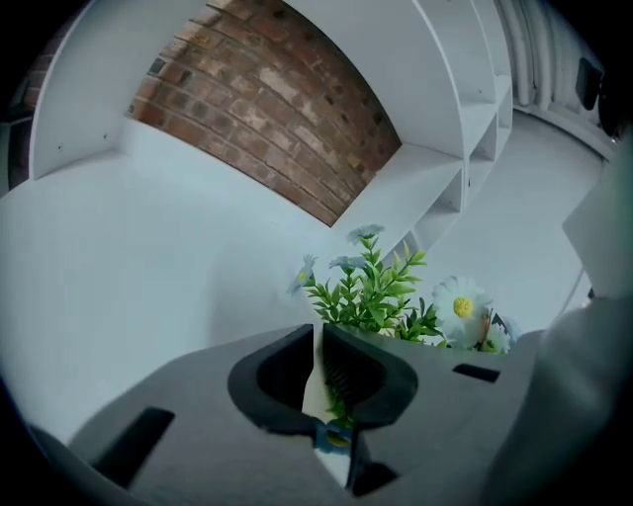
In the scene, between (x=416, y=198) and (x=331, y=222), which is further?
(x=331, y=222)

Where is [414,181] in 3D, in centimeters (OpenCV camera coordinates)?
(28.6, -20.8, 37.1)

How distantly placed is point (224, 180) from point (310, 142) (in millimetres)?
278

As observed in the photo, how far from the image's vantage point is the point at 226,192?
0.323 meters

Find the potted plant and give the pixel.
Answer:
(371,292)

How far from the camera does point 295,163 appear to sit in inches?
16.91

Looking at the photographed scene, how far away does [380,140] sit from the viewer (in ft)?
1.549

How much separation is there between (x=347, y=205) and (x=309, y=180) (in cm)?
21.2

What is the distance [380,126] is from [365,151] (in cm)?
11.8

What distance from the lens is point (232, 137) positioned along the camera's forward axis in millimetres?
312

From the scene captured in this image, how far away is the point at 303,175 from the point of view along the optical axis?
0.465 meters

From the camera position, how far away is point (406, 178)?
39.4 centimetres

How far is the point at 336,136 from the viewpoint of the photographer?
416 millimetres

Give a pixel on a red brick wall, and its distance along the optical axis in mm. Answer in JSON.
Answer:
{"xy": [288, 129], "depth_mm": 355}

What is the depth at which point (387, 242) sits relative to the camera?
0.387 metres

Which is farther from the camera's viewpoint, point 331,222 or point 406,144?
point 331,222

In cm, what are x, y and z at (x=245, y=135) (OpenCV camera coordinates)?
(-19.5, -31.6, 32.2)

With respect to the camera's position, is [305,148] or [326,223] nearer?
[305,148]

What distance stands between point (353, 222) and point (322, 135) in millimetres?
300
